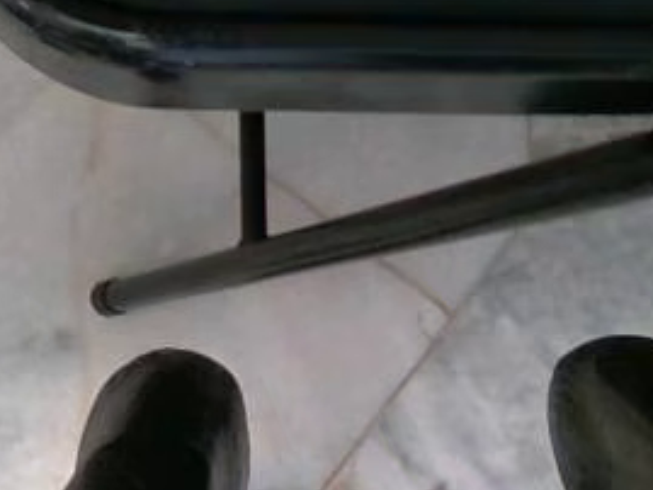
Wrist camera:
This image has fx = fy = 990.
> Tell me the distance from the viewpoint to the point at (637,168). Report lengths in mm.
280 millimeters, roughly.
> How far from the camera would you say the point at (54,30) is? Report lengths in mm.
I'd say 253 millimeters.
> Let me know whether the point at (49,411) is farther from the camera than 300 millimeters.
yes
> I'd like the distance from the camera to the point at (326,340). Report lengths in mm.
Maybe 672 millimeters.
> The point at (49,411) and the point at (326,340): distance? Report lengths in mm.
Roughly 193 millimeters in a straight line.
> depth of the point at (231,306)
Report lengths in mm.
I'd say 666 millimeters.
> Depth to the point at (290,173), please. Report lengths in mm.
The camera is 681 millimeters from the point at (290,173).
